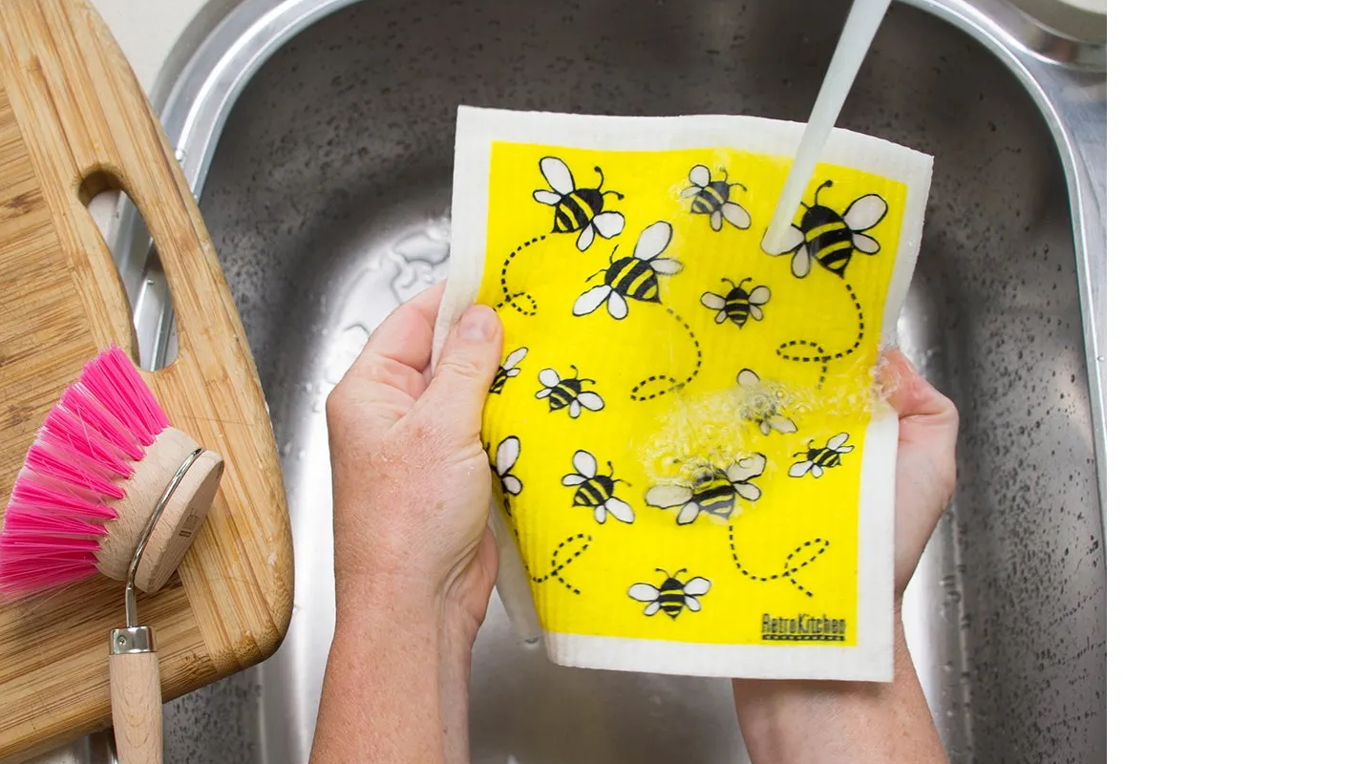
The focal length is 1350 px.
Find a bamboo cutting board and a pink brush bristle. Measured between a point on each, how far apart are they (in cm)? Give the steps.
Bamboo cutting board: at (75, 317), depth ≈ 50.1 cm
Pink brush bristle: at (75, 477), depth ≈ 45.4 cm
Gap across the image ≈ 6.0 cm
Depth gap = 50.1 - 45.4 = 4.7 cm
Distance = √(gap across the image² + depth gap²) = √(6.0² + 4.7²) = 7.6 cm
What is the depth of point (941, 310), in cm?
63.8
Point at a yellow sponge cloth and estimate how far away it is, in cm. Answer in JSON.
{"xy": [688, 389], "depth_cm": 50.5}
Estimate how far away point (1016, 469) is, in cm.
59.8
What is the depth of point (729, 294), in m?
0.51
